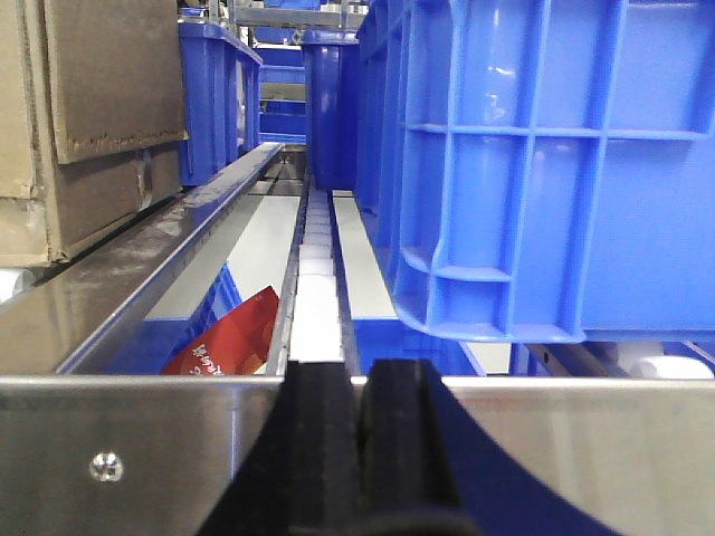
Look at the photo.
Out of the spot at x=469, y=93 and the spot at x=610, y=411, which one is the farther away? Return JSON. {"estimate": "spot at x=469, y=93"}
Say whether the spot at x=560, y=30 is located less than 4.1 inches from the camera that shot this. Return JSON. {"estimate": false}
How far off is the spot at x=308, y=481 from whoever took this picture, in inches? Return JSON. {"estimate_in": 2.9}
